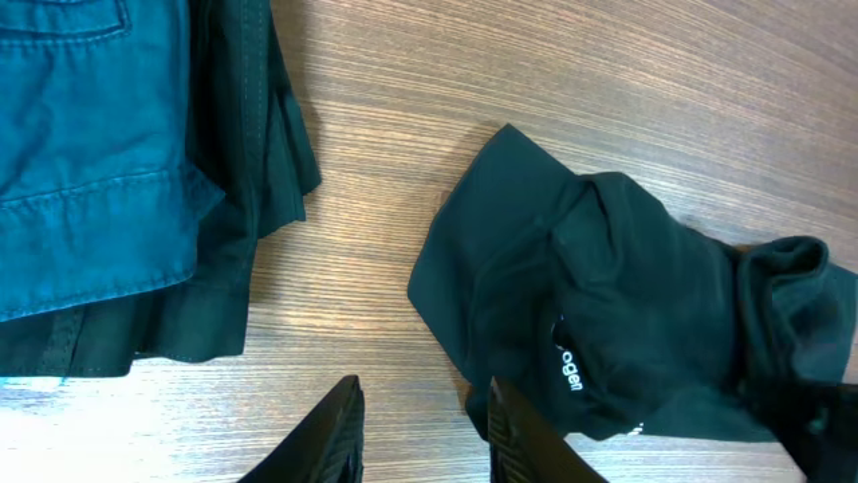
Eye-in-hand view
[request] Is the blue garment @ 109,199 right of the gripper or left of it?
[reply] Left, that's it.
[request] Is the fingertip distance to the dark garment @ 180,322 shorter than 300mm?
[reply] yes
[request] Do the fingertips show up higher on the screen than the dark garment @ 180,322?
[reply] No.
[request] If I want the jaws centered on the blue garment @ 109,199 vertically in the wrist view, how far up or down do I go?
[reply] 20mm up relative to the gripper axis.
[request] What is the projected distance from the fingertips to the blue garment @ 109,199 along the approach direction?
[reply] The blue garment @ 109,199: 69mm.
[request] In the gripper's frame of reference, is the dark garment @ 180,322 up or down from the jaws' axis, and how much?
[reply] Move 48mm down.
